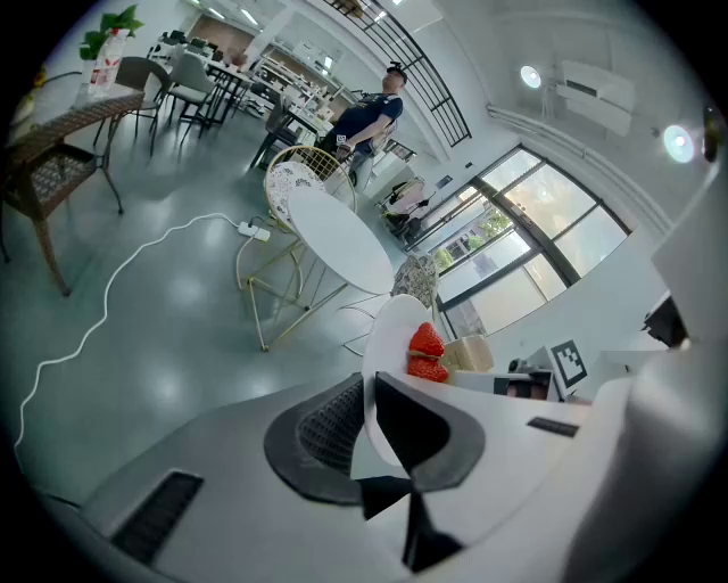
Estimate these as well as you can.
<question>closer to camera: the point at (487, 207) or the point at (248, 183)?</question>
<answer>point at (248, 183)</answer>
<question>For this image, determine the depth of the point at (333, 328). Answer in meters. Number only.</question>
<answer>1.2</answer>
<question>Compute the depth of the point at (399, 260) in camera coordinates. Answer in meters. Number only.</question>
<answer>3.6</answer>
<question>Tell me the distance from the viewpoint to the point at (416, 155). Answer in meters. Number only.</question>
<answer>4.7</answer>
<question>Does the point at (460, 313) appear deeper in the image than the strawberries at (428, 353)? Write 1 for yes and 0 for no.</question>
<answer>1</answer>
<question>Say the depth of the point at (460, 178). Answer in meters. Number only.</question>
<answer>3.7</answer>
<question>Now find how far the point at (333, 328) is from the point at (399, 260). Answer in meters. Number only.</question>
<answer>2.7</answer>
